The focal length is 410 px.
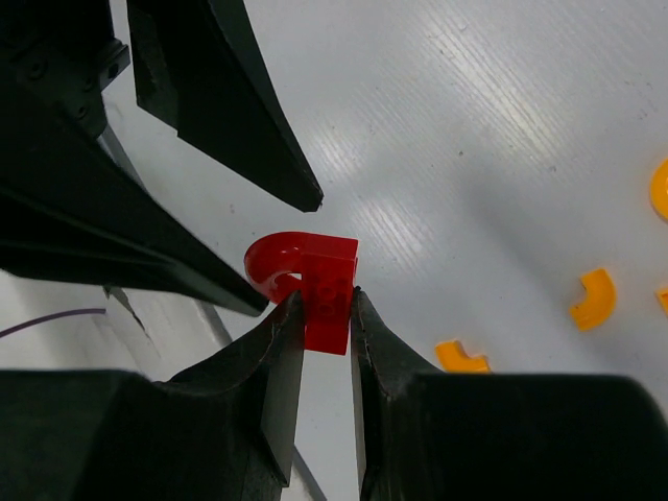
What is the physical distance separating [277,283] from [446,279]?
20.5 cm

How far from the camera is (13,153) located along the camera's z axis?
72 mm

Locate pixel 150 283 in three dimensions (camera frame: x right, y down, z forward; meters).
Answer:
(-0.059, 0.011, 0.126)

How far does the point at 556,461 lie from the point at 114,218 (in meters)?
0.092

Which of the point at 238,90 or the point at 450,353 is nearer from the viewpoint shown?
the point at 238,90

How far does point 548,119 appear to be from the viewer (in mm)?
276

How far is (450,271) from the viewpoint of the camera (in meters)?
0.312

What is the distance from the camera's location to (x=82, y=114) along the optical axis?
0.429 ft

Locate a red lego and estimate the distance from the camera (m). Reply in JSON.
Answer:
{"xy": [312, 277], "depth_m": 0.123}

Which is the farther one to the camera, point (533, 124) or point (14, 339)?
point (14, 339)

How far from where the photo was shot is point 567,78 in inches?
10.61

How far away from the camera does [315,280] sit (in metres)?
0.123

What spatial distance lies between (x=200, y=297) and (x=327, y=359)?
6.4cm

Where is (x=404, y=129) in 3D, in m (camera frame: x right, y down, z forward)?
(0.049, -0.093, 0.322)

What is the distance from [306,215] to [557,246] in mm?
202

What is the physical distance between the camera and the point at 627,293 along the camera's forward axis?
26.1 cm

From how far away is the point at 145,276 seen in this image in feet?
0.403

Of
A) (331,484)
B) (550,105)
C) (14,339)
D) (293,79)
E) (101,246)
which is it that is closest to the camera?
(101,246)
